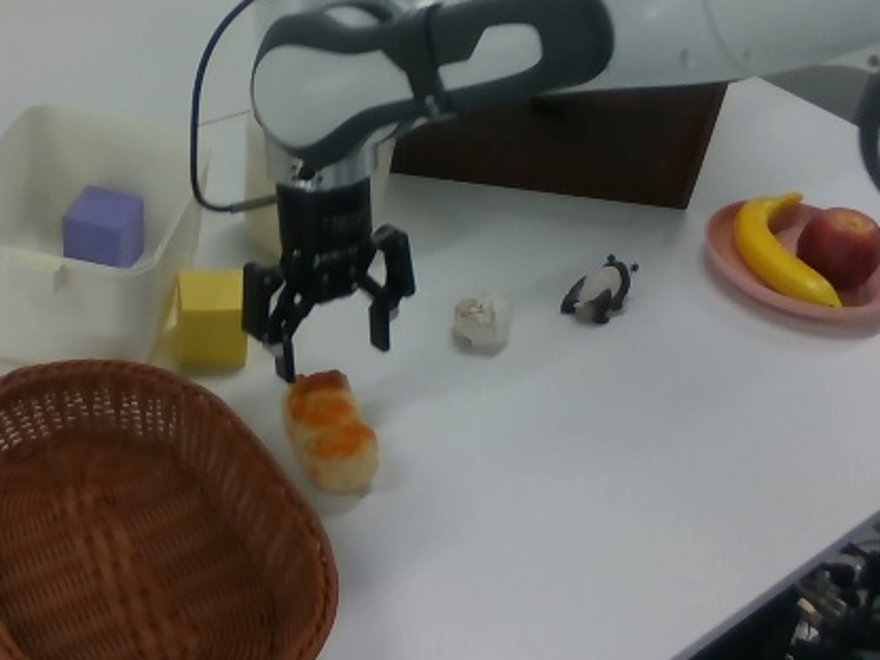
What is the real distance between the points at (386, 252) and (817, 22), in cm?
46.0
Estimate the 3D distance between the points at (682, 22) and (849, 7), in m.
0.085
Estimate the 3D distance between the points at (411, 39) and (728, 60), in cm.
17.9
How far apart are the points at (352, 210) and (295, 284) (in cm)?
7.8
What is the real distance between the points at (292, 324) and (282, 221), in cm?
8.3
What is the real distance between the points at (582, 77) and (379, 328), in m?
0.405
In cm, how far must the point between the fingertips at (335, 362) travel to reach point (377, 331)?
4.6
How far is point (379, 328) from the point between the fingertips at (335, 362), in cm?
4.7
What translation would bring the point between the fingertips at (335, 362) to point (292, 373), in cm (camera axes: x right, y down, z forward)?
-3.5, 0.5, -3.2
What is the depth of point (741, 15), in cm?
67.3
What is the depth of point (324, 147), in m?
0.829
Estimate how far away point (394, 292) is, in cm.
106.7
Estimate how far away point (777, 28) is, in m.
0.667
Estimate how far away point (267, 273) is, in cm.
99.3
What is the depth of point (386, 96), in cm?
78.6
